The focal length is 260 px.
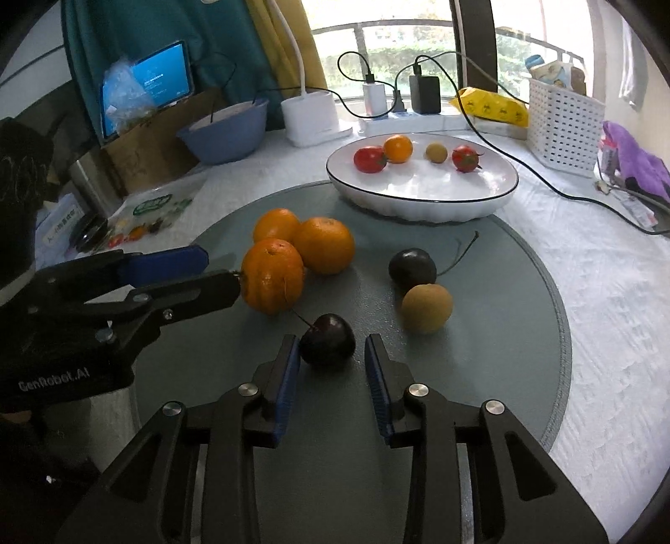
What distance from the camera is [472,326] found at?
12.3 centimetres

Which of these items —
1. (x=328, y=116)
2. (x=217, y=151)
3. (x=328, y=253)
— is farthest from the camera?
(x=328, y=116)

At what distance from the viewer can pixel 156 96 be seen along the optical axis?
14.24 inches

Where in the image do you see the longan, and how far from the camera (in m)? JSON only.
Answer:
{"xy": [426, 308], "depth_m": 0.115}

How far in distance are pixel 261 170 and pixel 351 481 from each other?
0.34 metres

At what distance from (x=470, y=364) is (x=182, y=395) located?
0.16 m

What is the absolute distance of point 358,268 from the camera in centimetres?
16.8

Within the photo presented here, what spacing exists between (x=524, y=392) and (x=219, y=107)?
645 mm

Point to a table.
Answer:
(595, 293)

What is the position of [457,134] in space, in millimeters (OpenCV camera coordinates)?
(193, -216, 319)

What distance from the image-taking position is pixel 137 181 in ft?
1.24

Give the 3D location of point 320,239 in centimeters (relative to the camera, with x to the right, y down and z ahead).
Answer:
(-0.6, -2.0, 14.7)

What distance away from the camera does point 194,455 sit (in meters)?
0.05

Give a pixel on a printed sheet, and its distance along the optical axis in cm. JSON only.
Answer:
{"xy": [159, 205], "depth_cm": 32.3}

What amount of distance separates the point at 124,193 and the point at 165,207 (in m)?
0.24

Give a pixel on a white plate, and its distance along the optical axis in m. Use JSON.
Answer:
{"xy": [419, 201], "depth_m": 0.149}

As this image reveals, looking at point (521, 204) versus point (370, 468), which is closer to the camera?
point (370, 468)

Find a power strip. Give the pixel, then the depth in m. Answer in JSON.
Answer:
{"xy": [411, 121], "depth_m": 0.330}

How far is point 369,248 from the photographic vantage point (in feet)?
0.58

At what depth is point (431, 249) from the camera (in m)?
0.17

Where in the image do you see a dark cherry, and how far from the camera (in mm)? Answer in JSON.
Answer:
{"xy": [328, 345], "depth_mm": 109}

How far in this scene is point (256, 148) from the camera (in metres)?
0.38

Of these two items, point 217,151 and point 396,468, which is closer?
point 396,468
